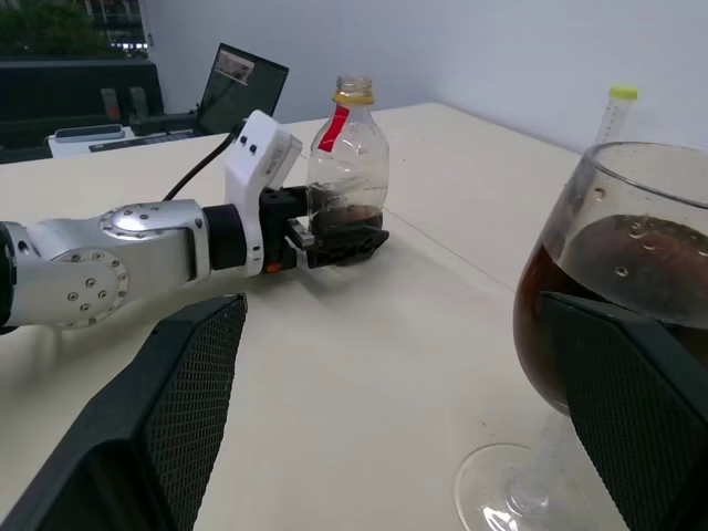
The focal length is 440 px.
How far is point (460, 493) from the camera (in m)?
0.230
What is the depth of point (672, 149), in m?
0.143
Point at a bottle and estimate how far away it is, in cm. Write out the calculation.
Position in the image: (347, 176)
Opposite edges: (310, 154), (389, 158)
Size in pixels = sqrt((389 - 310)**2 + (158 - 154)**2) = 79 px
Real size ~ 6.6 cm
Distance = focal length * real size / size in pixels = 440 * 6.6 / 79 = 36.8 cm
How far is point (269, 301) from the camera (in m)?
0.350
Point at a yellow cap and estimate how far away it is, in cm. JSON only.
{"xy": [617, 91], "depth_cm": 59.6}
